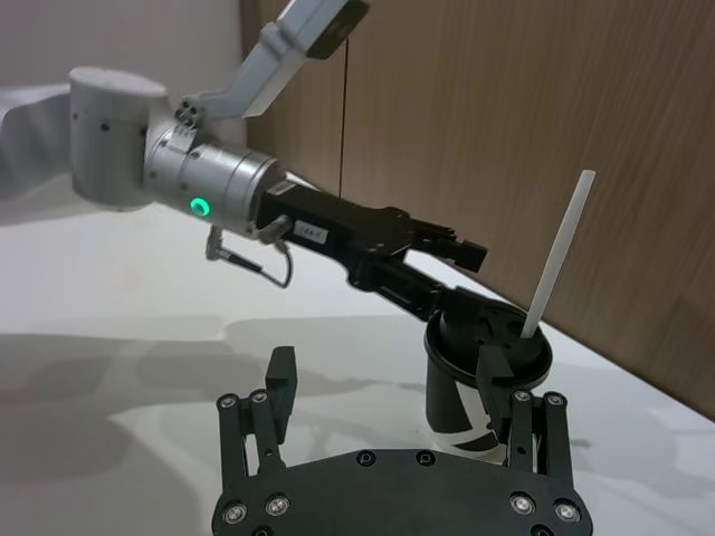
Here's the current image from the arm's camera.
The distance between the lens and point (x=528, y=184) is 18 inches.
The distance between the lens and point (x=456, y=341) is 12 inches.
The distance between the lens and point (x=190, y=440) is 13 inches.
